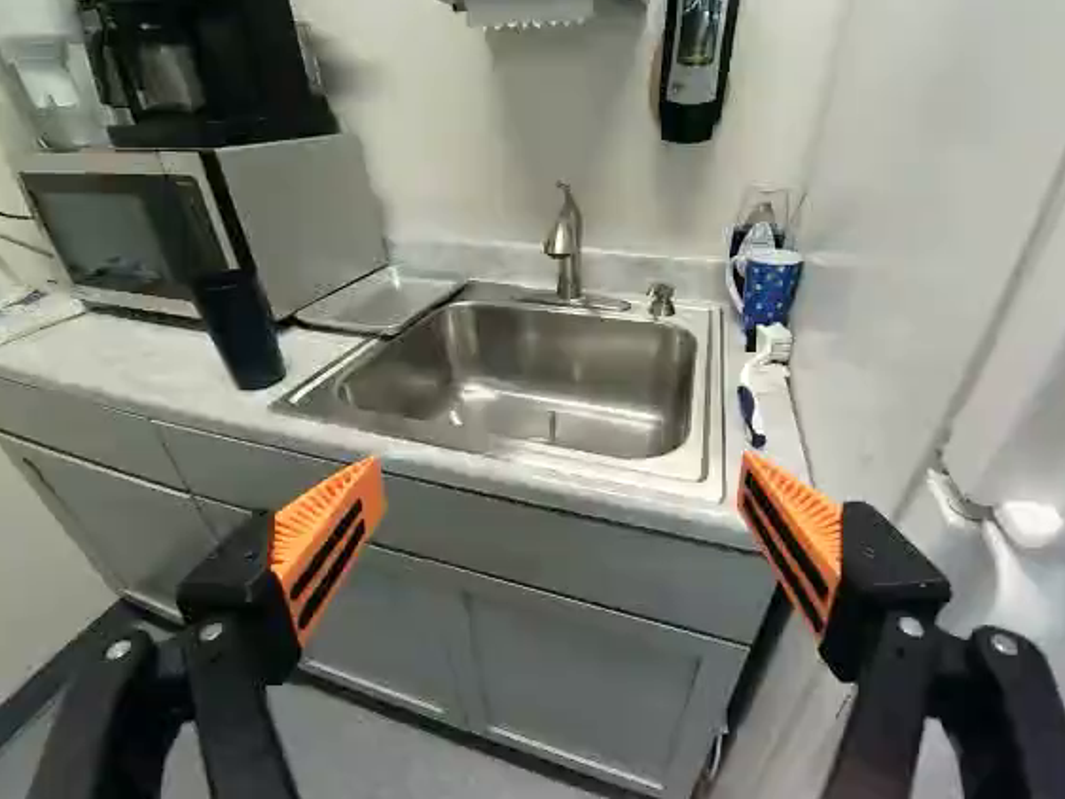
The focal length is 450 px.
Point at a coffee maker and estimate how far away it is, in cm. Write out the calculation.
Position in the image: (196, 42)
Endpoints: (95, 28), (289, 6)
Apparent span = sqrt((289 - 95)^2 + (28 - 6)^2) = 195 px
True span: about 30.0 cm
Distance from the camera = focal length * true span / apparent span = 450 * 30.0 / 195 = 69.2 cm
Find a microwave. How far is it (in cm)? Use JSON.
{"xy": [137, 222], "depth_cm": 73.9}
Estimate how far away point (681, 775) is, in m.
0.729
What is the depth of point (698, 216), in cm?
88.0
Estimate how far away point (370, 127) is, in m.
0.974
